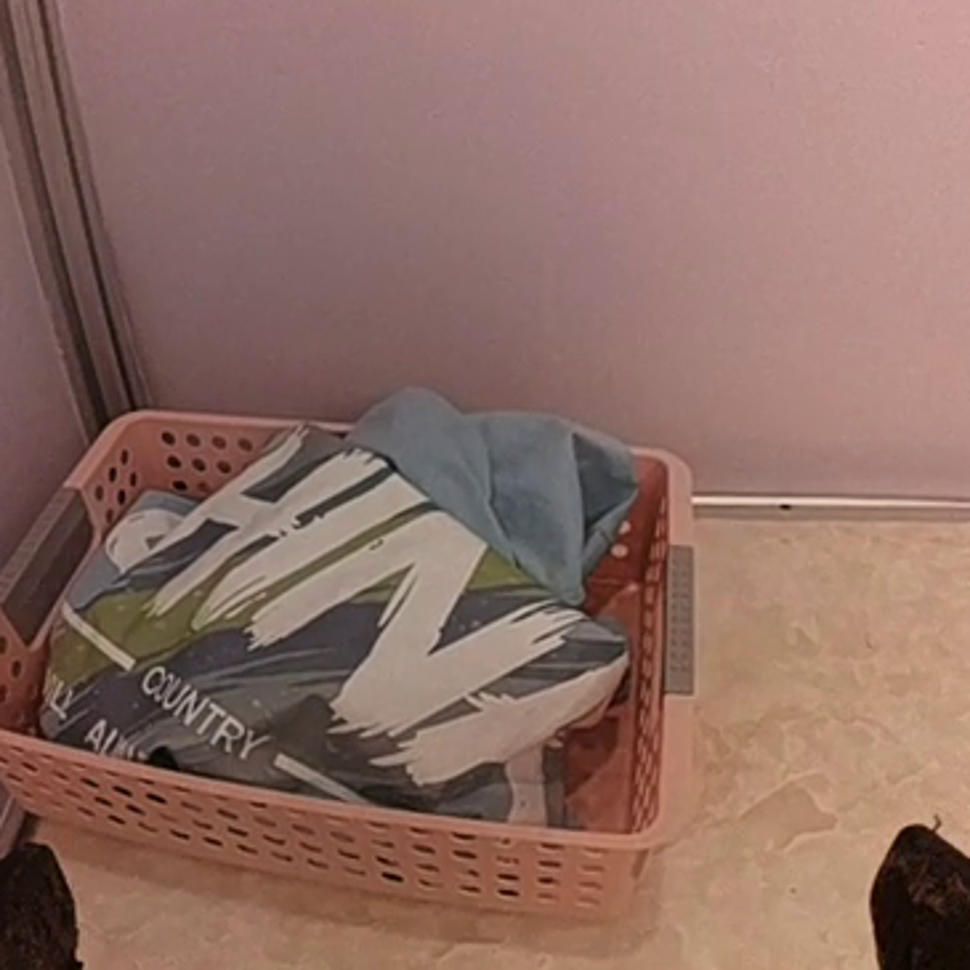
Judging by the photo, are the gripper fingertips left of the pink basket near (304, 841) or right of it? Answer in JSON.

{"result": "right"}

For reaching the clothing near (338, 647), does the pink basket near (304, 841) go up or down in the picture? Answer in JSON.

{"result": "up"}

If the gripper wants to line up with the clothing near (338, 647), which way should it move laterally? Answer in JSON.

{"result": "left"}

